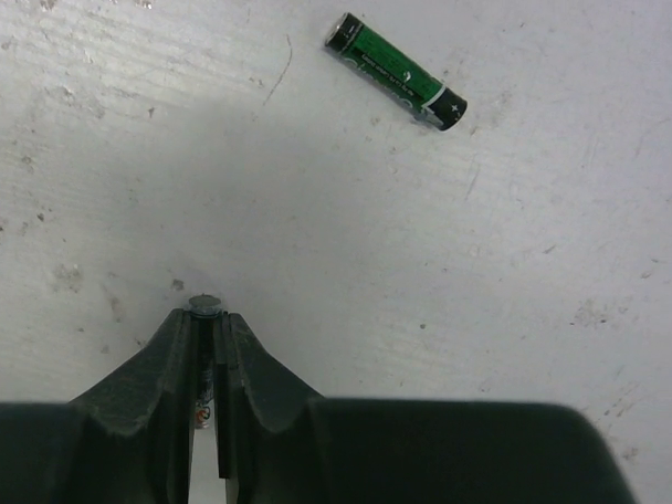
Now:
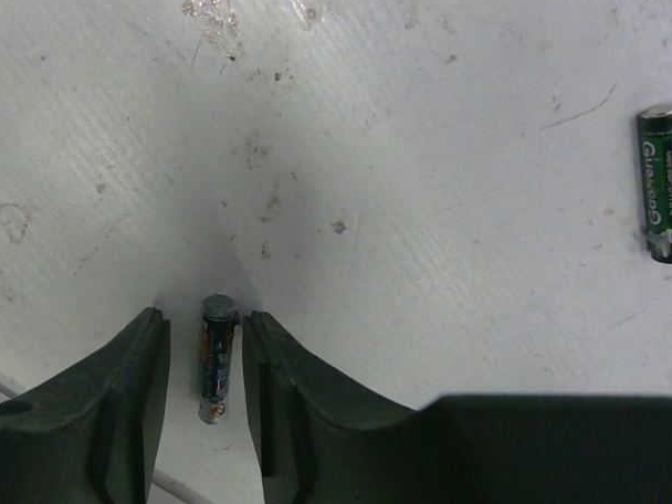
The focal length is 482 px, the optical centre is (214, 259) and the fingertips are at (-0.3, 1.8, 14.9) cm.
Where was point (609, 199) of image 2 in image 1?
[366, 111]
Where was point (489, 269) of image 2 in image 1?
[321, 227]
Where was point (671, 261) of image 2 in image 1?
[451, 122]
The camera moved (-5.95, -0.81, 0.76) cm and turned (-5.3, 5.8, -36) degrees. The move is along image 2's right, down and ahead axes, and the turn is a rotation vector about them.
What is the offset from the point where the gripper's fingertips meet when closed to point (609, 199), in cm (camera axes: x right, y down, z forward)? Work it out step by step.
In image 1: (366, 111)
Lens distortion: small
Without the rotation = (366, 111) rotated by (5.3, -5.8, 36) degrees = (389, 173)
Parallax in x = 389 - 609 = -220 px
Pixels from centre = 389 - 214 = 175 px
Depth = (focal length · move right - pixels from centre · move ahead) / parallax = (482 · (-5.95) - 175 · 0.76) / (-220) = (-2867.9 - 133) / (-220) = -3000.9 / (-220) = 13.6 cm
Right of the camera ≈ 11.3 cm
Down from the camera ≈ -1.7 cm
From the fingertips = (right, down, depth) - fingertips = (11.3, -1.7, 13.6) - (-0.3, 1.8, 14.9) = (11.6, -3.5, -1.3) cm
Between the fingers? no
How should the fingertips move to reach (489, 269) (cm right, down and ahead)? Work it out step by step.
In image 1: (321, 227)
Lens distortion: small
Without the rotation = (321, 227) rotated by (5.3, -5.8, 36) degrees = (286, 239)
Parallax in x = 286 - 489 = -203 px
Pixels from centre = 286 - 214 = 72 px
Depth = (focal length · move right - pixels from centre · move ahead) / parallax = (482 · (-5.95) - 72 · 0.76) / (-203) = (-2867.9 - 54.72) / (-203) = -2922.62 / (-203) = 14.4 cm
Right of the camera = (x - centre x) · depth / focal length = (489 - 214) · 14.4 / 482 = 8.2 cm
Down from the camera = (y - centre y) · depth / focal length = (269 - 259) · 14.4 / 482 = 0.3 cm
From the fingertips = (right, down, depth) - fingertips = (8.2, 0.3, 14.4) - (-0.3, 1.8, 14.9) = (8.5, -1.5, -0.5) cm
Between the fingers? no
